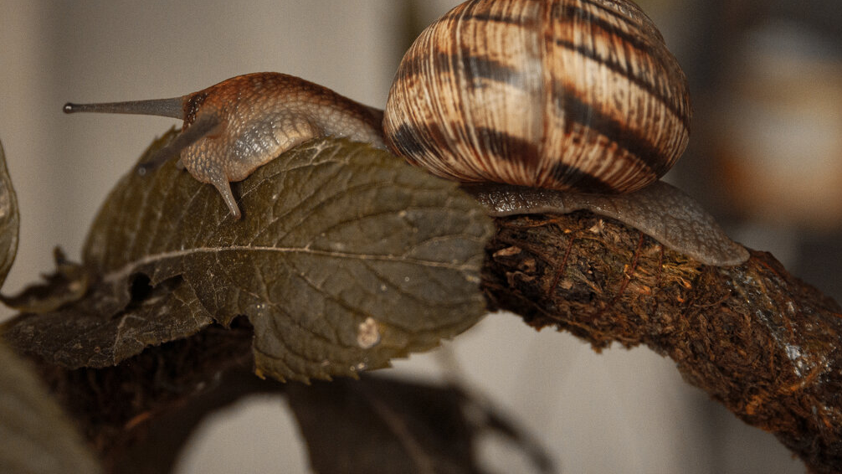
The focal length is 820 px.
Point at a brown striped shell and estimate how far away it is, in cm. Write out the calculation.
Position in the image: (540, 94)
Opposite edges: (392, 90), (688, 96)
Size in pixels = √((688 - 392)² + (96 - 90)²) = 296 px
Physical size ≈ 3.5 cm
Distance from the camera = focal length × physical size / size in pixels = 820 × 3.5 / 296 = 9.7 cm
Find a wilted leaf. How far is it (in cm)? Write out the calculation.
Position in the image: (307, 254)
Opposite edges: (93, 233), (475, 272)
Size in pixels = √((475 - 93)² + (272 - 233)²) = 384 px
Physical size ≈ 4.0 cm
Distance from the camera = focal length × physical size / size in pixels = 820 × 4.0 / 384 = 8.5 cm
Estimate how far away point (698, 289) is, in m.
0.095
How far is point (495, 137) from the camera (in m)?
0.099
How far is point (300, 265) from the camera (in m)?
0.085
